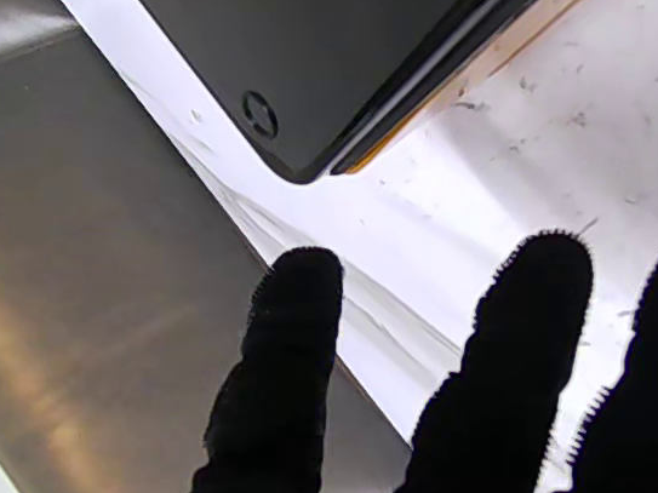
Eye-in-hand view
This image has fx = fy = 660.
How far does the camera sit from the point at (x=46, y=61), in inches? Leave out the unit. 17
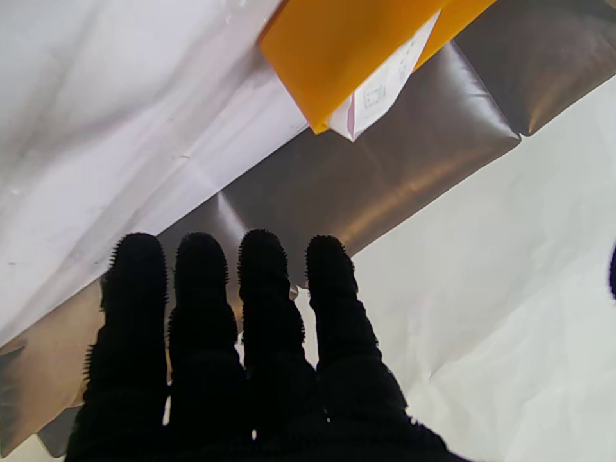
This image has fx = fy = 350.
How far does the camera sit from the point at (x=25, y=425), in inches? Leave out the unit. 17
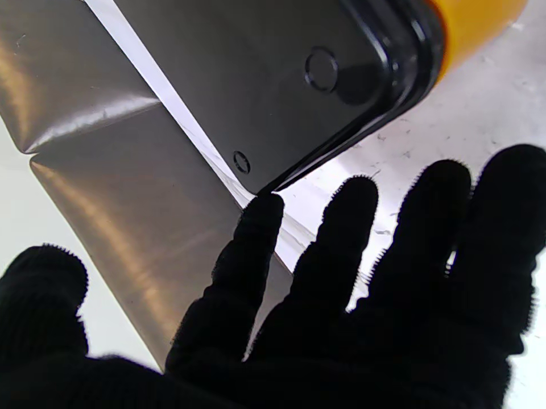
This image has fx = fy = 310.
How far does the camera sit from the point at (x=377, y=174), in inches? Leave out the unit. 8
